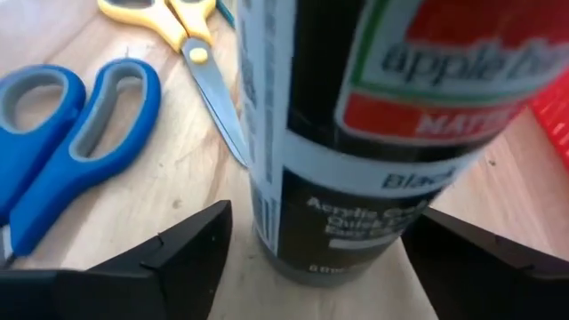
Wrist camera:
[request] In the camera's frame, what displacement brings the scissors at <50, 172> to where the bottle at <388, 83> is? Give left/right, up/down and forward/back. Use mm. Use signs: + is left and up and forward.
[reply] [-107, 14, -76]
[request] Tell me whether the red basket at <549, 103> needs to go down or up in the image to reach the scissors at <50, 172>.
[reply] down
[request] If the camera stays put, does the red basket at <549, 103> need to go right or left to end up horizontally centred?
[reply] left
[request] To reach where the bottle at <388, 83> sits, must the red basket at <549, 103> move closer to the camera or farther from the camera?
[reply] closer
